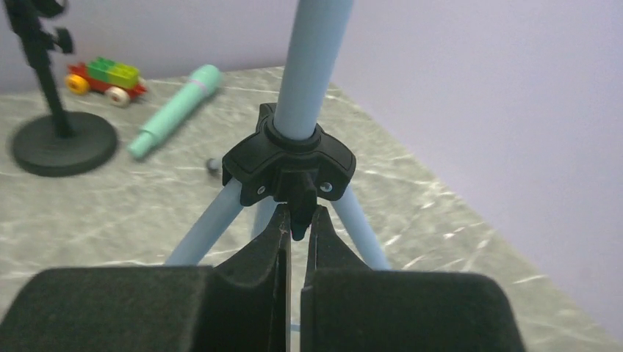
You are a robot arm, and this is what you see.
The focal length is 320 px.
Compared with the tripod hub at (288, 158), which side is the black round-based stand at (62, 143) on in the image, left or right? left
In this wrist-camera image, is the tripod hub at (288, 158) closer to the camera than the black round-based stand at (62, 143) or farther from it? closer
